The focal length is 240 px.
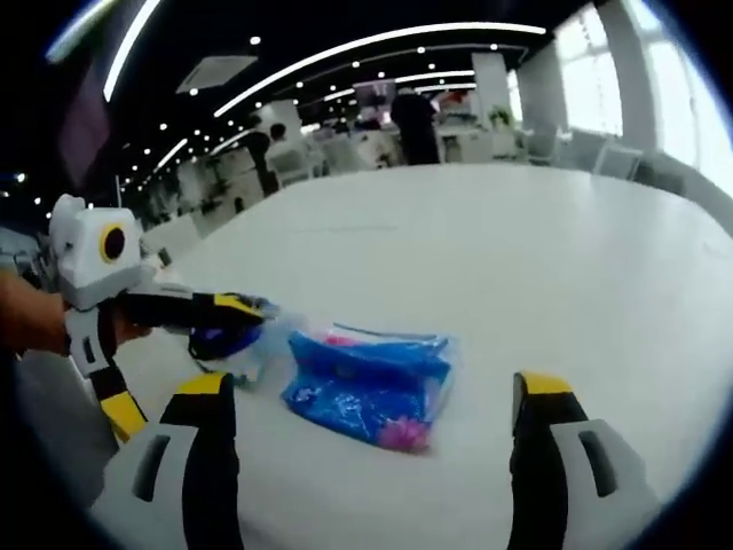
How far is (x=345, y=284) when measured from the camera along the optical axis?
1.081 ft

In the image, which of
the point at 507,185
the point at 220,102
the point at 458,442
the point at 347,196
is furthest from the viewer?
the point at 220,102

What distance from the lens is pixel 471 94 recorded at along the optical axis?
405.2 cm

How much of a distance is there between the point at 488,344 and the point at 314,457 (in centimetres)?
18.0

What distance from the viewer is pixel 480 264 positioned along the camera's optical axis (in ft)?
1.00

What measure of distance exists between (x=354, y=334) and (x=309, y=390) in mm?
81

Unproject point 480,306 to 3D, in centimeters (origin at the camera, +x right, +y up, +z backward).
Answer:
(11.9, -3.8, -24.2)

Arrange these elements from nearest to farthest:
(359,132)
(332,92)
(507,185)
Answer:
(507,185) → (359,132) → (332,92)

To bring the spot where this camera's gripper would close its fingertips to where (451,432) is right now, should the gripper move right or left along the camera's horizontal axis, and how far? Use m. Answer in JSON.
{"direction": "right", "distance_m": 0.048}

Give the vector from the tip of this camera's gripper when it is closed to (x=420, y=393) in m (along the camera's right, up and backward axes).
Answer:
(0.025, -0.033, -0.031)

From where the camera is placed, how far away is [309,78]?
4.08 m

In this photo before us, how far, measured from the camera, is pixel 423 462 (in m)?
0.13

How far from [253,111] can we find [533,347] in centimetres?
633.9

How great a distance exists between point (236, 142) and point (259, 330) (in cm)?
602.2

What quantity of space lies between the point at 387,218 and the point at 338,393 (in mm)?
387

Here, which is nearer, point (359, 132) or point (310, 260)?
point (310, 260)

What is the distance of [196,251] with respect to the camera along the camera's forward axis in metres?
0.66

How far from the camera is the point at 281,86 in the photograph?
4066 millimetres

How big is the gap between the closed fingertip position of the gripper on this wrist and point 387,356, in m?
0.05

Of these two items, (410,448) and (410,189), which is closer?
(410,448)

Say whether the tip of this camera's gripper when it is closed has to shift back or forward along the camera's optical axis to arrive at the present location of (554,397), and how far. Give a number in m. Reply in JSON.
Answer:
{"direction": "back", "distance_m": 0.063}

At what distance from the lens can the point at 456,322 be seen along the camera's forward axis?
0.23 m

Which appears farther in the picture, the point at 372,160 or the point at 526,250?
the point at 372,160

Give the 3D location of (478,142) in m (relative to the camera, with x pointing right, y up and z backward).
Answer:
(1.285, 1.541, -2.408)

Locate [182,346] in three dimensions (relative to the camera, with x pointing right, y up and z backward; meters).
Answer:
(-0.286, -0.114, -0.275)

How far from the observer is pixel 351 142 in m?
2.40

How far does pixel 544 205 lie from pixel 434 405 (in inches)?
19.81
